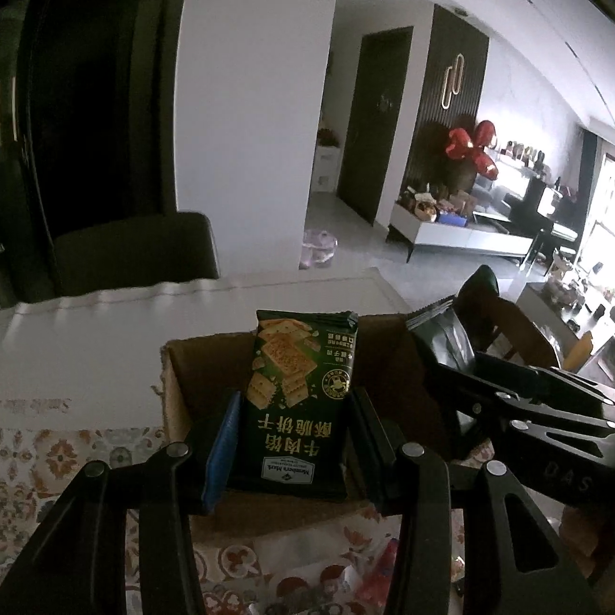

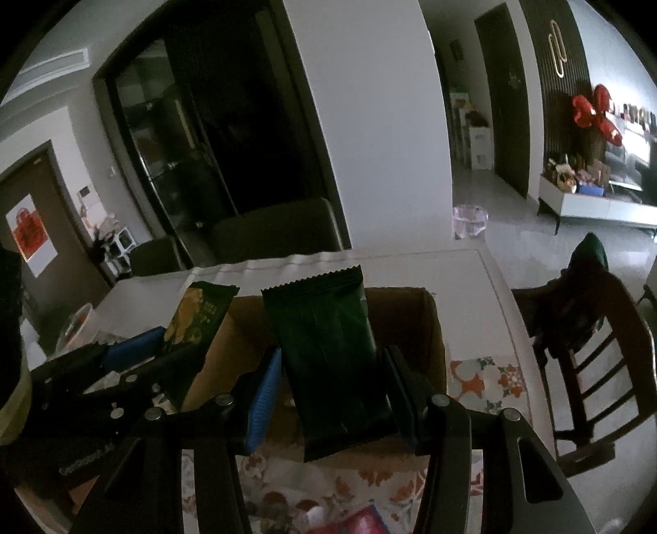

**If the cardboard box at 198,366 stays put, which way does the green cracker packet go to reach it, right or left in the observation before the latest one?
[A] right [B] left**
B

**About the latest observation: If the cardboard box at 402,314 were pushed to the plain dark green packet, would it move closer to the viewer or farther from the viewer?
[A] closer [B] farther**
A

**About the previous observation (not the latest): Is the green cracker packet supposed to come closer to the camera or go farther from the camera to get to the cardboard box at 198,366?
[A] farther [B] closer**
A

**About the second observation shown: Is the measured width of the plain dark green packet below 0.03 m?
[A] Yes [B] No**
B

